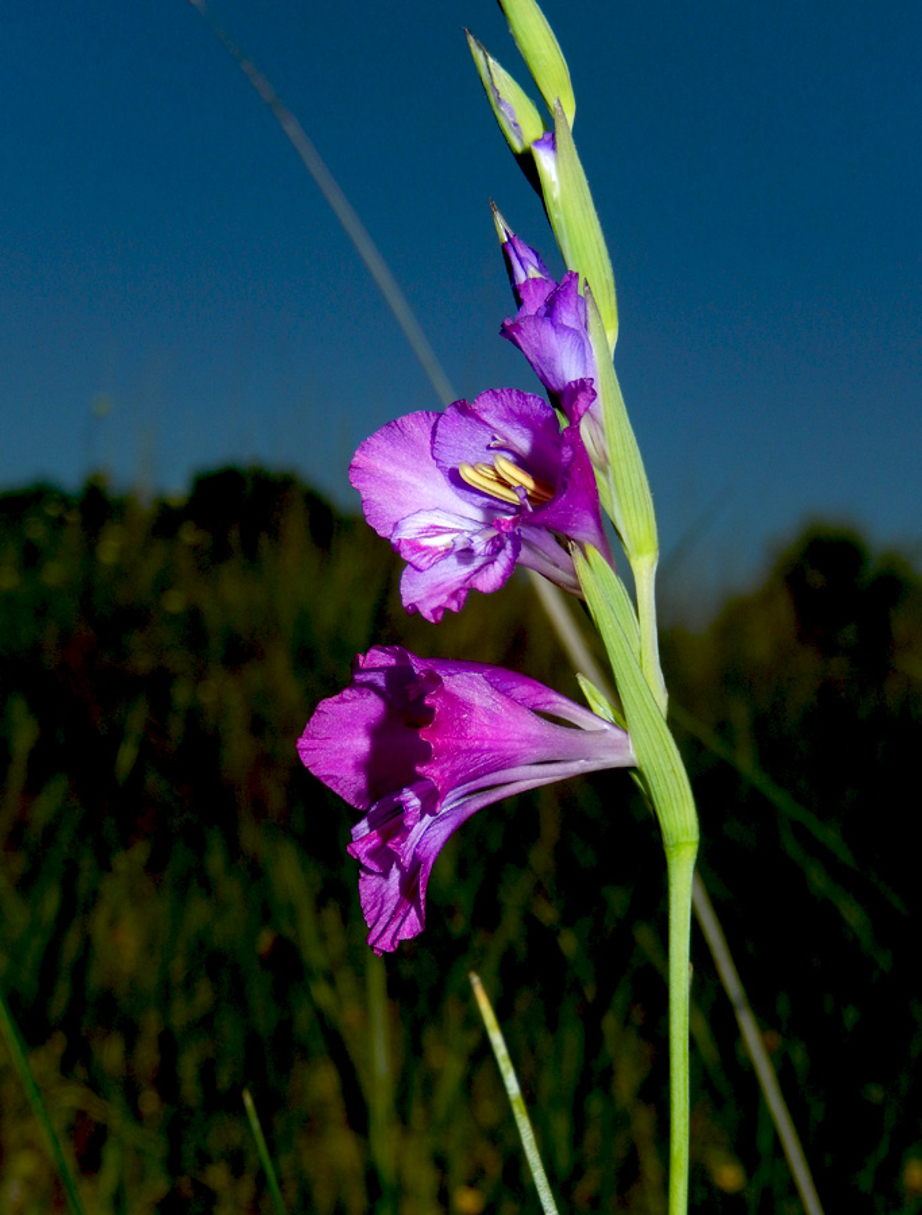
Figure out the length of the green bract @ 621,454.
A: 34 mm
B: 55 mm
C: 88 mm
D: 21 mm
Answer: A
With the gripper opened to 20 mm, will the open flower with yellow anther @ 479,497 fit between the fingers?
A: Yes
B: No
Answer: B
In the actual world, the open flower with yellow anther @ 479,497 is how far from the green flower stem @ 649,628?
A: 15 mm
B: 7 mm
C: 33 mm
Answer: C
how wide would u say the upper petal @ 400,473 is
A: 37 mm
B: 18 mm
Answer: B
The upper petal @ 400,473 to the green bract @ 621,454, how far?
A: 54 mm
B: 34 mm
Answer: B
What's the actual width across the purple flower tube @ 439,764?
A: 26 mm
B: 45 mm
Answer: A
